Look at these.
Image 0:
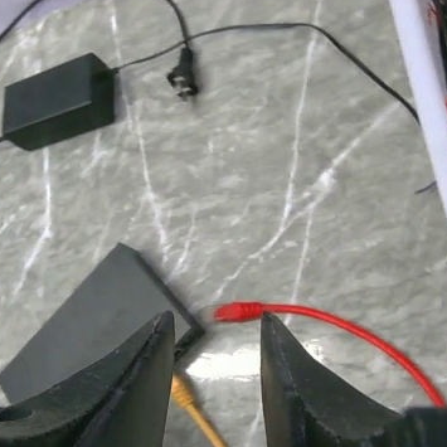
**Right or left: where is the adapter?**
left

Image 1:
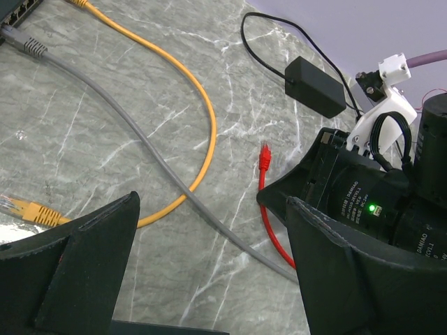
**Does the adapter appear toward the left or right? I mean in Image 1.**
right

